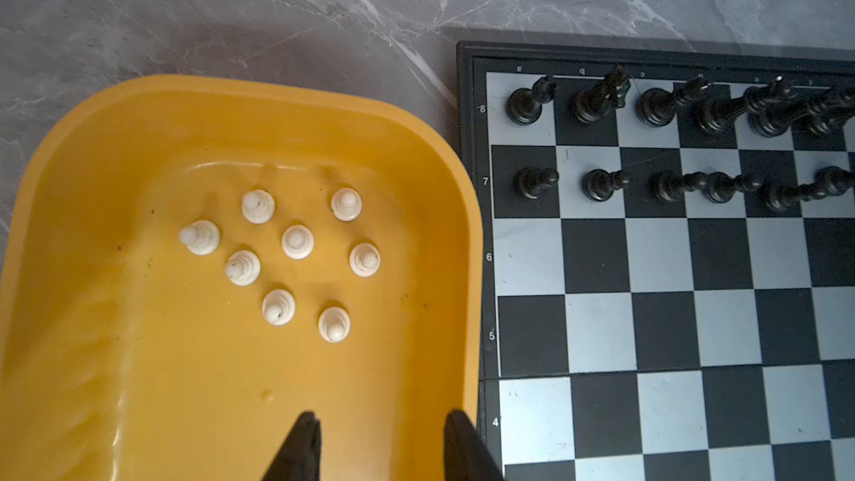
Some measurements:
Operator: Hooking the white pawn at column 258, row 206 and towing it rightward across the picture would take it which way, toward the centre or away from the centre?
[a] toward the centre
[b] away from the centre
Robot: a
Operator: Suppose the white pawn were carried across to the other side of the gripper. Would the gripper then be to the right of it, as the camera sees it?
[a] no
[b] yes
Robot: a
